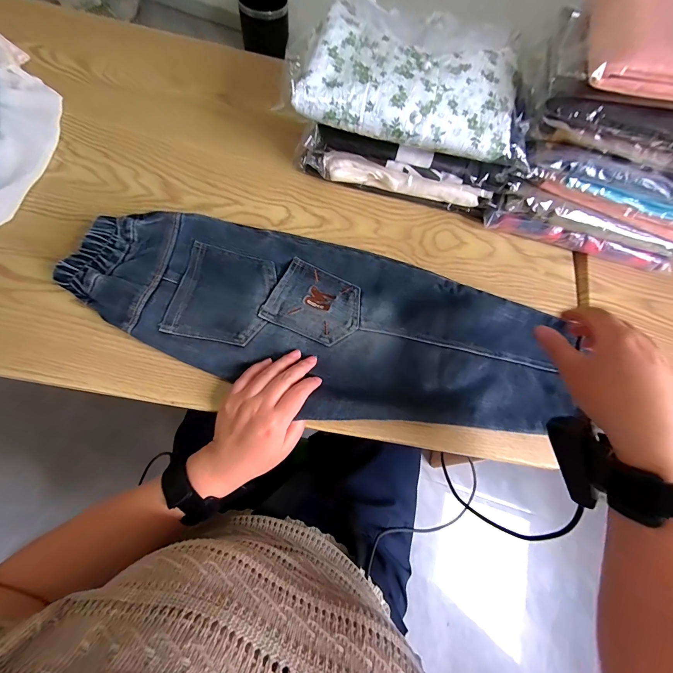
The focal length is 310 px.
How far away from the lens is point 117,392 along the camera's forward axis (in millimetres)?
330

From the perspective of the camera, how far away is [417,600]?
90.5 centimetres

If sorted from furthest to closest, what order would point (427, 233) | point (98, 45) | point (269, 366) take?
point (98, 45) > point (427, 233) > point (269, 366)

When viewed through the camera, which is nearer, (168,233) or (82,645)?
(82,645)

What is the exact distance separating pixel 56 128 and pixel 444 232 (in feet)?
1.82

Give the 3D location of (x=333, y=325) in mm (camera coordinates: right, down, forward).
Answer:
(-3, -13, 360)

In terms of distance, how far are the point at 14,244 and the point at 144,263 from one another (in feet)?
0.60

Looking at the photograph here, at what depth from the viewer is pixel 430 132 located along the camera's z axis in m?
0.33

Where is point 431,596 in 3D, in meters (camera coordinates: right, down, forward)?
(0.283, 0.772, 0.907)

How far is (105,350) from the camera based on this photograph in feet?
1.11

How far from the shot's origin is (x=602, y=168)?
33.1cm

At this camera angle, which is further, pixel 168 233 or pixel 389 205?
pixel 389 205

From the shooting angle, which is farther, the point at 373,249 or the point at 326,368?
the point at 373,249

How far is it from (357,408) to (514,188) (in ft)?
1.12

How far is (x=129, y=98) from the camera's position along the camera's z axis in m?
0.45

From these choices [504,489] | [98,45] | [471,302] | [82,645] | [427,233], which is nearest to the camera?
[82,645]

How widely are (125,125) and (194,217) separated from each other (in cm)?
23.2

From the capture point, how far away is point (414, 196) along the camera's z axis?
437 millimetres

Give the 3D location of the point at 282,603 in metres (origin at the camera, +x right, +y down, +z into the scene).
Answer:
(-0.038, 0.190, 0.217)

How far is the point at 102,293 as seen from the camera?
1.035 ft

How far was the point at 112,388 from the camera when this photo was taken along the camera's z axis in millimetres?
332

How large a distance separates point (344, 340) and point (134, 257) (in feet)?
0.82

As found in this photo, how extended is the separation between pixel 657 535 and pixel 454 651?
1032 mm
